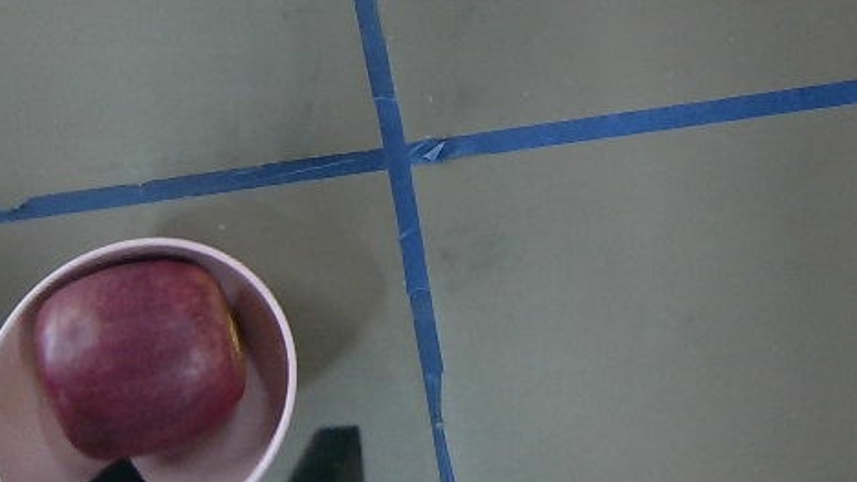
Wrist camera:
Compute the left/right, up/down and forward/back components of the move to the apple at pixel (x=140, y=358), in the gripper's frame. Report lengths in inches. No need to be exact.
Go 7 inches left, 2 inches down and 7 inches forward.

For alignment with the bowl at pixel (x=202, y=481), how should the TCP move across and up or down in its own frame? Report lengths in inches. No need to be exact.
The in-plane displacement from the gripper axis to the bowl at pixel (x=202, y=481) amounts to 6 inches left and 4 inches down.

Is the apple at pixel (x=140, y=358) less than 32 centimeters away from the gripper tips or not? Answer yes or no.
Yes.

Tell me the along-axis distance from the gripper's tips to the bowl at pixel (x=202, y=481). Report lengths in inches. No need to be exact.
About 7 inches along the axis.

